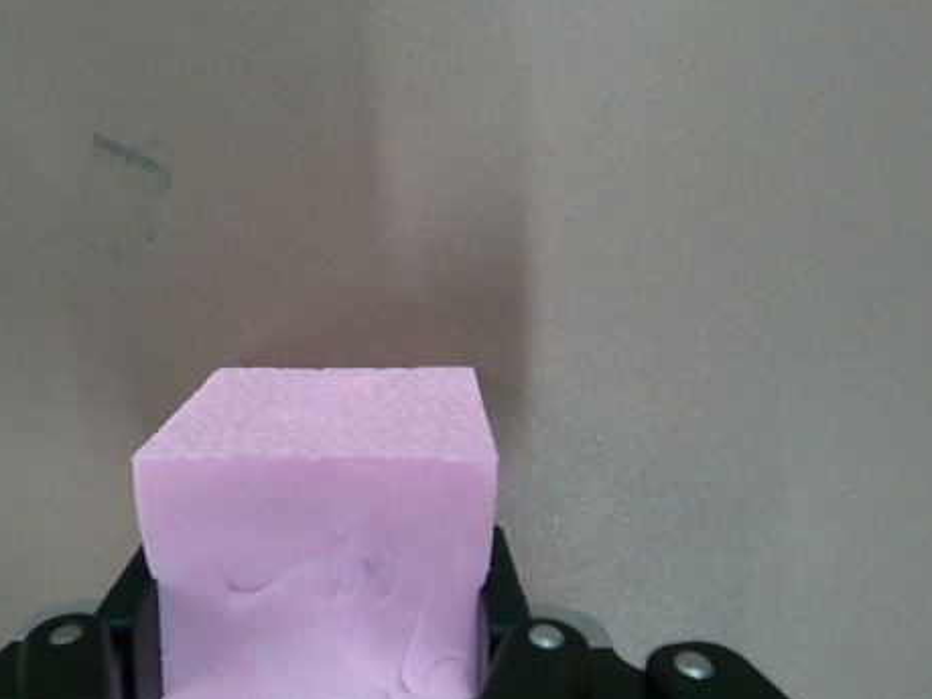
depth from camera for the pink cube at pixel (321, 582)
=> ~12.8 centimetres.
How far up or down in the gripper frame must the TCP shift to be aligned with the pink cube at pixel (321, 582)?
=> Up: 1.8 centimetres.
